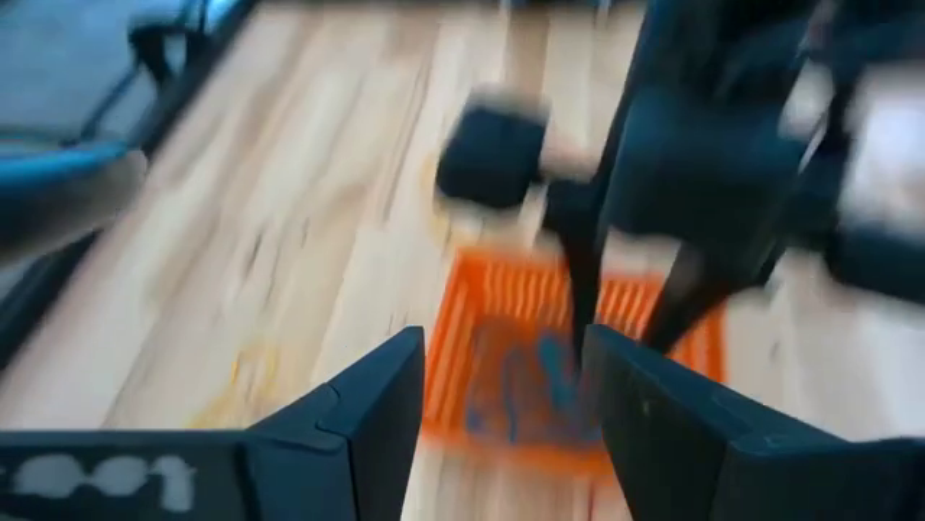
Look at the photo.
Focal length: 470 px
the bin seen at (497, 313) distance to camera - 321 mm
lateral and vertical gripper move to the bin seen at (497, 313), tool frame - right by 11 mm, down by 85 mm
